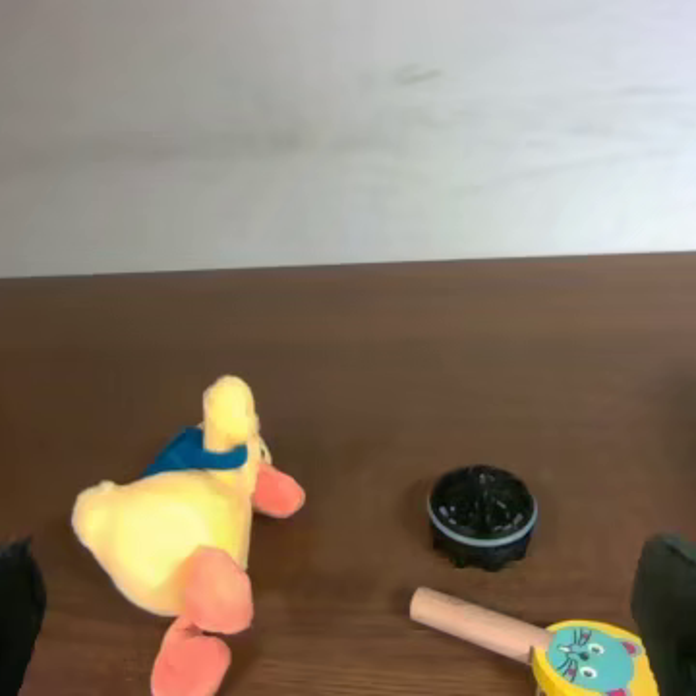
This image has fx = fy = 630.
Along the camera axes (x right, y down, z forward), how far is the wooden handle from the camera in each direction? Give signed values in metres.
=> (0.065, 0.116, 0.255)
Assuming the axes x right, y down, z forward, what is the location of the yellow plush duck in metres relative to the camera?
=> (-0.077, 0.076, 0.267)
